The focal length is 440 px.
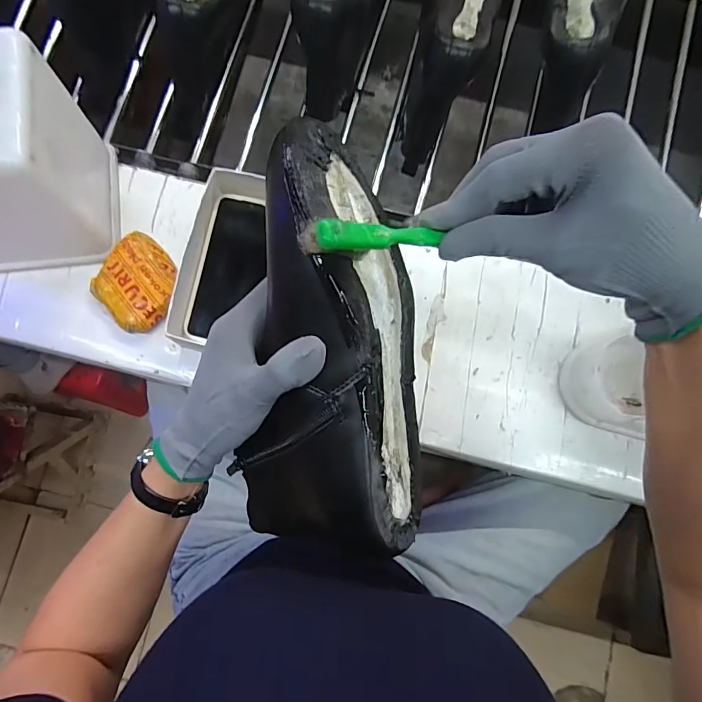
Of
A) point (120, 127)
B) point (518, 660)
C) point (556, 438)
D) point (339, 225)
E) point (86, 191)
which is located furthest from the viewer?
point (120, 127)

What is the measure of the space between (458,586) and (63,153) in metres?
0.612

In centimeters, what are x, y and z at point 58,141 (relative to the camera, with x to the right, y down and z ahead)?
(-26.5, -18.6, 39.0)

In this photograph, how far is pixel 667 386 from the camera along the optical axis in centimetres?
25.5

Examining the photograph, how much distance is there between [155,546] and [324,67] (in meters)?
0.545

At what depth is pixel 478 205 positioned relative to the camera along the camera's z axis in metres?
0.231

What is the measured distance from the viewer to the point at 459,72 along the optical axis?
0.496 metres

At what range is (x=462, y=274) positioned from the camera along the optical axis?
0.516 metres

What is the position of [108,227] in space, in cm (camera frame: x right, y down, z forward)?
(-26.9, -13.4, 47.3)

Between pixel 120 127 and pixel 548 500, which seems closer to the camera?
pixel 548 500

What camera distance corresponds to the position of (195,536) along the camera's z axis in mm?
488

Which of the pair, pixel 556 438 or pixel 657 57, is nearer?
pixel 556 438

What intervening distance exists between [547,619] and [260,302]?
117.8cm

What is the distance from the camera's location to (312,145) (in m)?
0.247

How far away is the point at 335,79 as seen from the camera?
1.853ft

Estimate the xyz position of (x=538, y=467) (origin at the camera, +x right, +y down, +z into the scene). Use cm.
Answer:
(19.9, 12.7, 47.4)

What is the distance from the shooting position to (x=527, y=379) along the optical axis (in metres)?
0.500

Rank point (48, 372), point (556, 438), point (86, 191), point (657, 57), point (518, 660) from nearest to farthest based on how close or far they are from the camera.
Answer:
point (518, 660), point (86, 191), point (556, 438), point (657, 57), point (48, 372)

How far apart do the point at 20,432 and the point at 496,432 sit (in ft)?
3.116

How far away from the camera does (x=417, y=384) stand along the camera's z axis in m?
0.487

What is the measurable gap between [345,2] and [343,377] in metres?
0.478

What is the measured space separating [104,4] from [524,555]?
815 mm

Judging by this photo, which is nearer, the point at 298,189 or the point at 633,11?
the point at 298,189
